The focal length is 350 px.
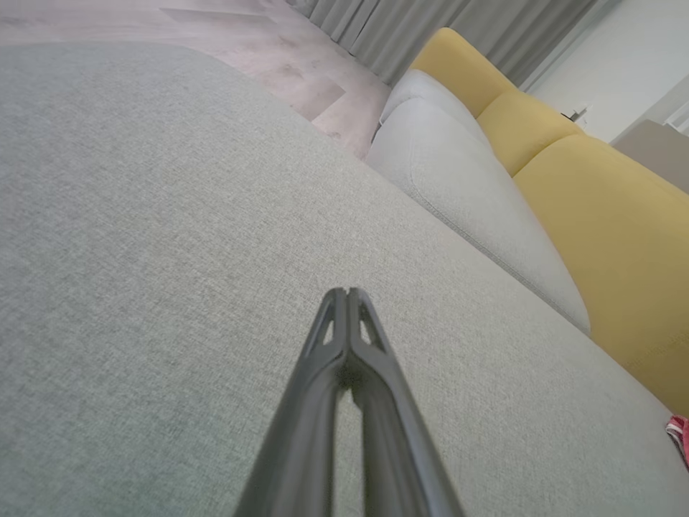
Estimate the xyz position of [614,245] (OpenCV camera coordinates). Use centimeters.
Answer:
(70.1, -3.5, 89.0)

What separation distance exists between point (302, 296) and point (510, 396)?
7.08 inches

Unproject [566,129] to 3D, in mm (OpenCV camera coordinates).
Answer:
(975, -567, 1531)

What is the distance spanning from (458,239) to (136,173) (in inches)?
14.31

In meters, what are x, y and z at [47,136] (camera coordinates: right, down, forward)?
(-0.161, -0.066, 0.186)

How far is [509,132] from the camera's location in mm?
1911

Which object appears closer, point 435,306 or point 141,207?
point 141,207

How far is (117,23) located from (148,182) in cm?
129.8

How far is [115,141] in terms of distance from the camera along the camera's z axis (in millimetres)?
210

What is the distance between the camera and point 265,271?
0.670ft

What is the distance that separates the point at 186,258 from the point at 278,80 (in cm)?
167.7

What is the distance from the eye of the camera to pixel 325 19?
127.72 inches

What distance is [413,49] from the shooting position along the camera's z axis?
3.263 m

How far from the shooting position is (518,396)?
265mm

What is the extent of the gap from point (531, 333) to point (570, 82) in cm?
278.4

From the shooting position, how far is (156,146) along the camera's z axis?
0.227 m

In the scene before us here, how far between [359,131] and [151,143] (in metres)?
1.729

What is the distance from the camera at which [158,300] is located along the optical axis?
0.159 m

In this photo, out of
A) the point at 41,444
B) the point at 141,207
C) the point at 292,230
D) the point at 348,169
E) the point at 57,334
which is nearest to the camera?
the point at 41,444

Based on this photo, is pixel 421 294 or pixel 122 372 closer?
pixel 122 372

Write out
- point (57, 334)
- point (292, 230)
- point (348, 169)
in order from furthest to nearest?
point (348, 169) > point (292, 230) > point (57, 334)

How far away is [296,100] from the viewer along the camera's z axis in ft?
5.180
